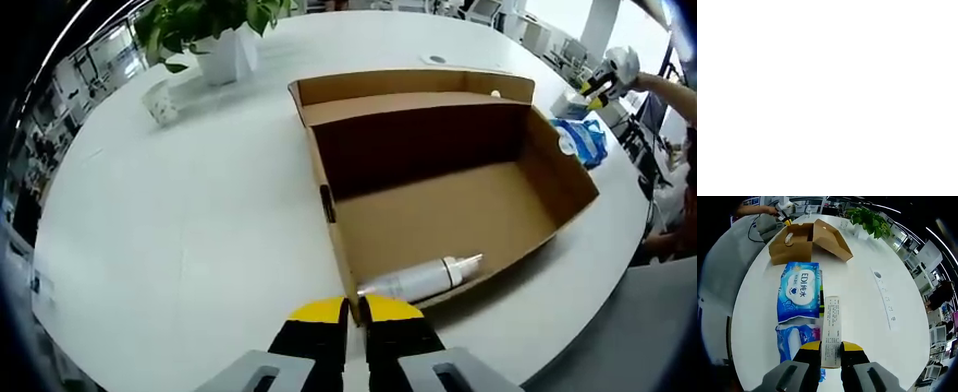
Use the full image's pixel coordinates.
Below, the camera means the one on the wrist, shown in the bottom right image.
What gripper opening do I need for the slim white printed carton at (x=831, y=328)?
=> 26 millimetres
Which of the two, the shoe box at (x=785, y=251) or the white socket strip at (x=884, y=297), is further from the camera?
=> The white socket strip
